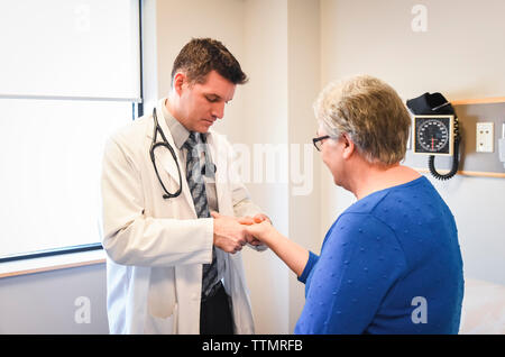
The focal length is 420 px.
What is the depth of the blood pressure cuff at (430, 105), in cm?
172.7
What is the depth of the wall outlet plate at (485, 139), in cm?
161.8
